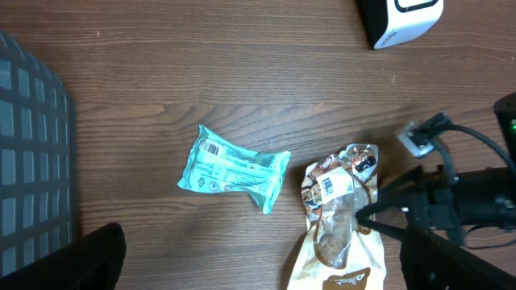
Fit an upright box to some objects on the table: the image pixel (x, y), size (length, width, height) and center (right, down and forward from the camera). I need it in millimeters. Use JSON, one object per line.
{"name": "teal plastic wrapper", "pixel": [214, 165], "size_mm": [122, 82, 39], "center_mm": [-30, 32, 340]}

